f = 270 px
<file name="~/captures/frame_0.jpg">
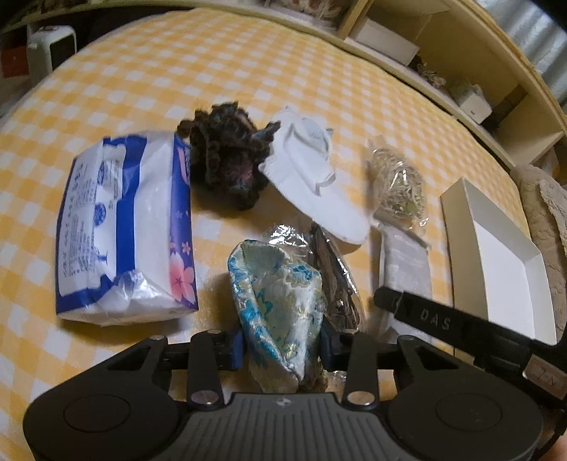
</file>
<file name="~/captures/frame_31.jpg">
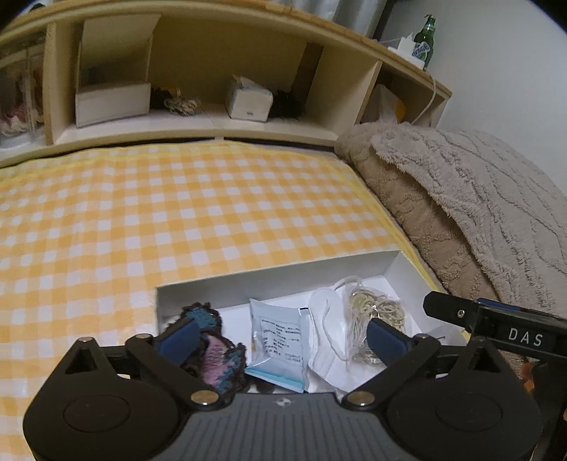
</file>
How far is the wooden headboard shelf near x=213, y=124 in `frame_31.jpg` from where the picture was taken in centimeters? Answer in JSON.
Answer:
{"answer_cm": 49.7}
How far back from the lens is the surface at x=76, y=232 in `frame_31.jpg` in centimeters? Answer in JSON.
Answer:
{"answer_cm": 26.1}
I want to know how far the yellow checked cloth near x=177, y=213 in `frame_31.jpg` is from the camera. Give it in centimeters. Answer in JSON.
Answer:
{"answer_cm": 33.5}
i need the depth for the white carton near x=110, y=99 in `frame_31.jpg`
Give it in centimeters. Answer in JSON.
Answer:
{"answer_cm": 38.9}
